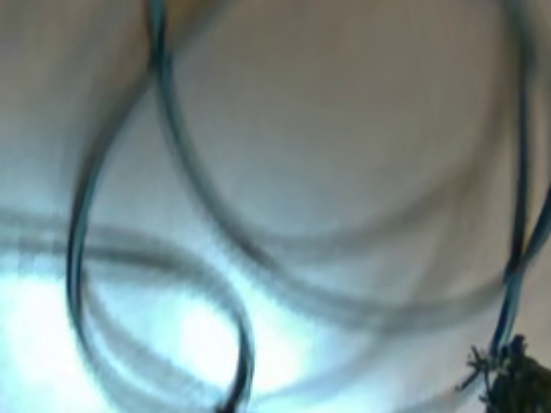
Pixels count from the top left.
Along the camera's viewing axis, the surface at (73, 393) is 23.8 cm out.
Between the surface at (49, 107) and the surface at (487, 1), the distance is 14.0 cm.
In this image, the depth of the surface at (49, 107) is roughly 19.1 cm.
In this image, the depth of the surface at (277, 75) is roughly 20.8 cm.
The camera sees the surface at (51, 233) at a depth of 20.8 cm.
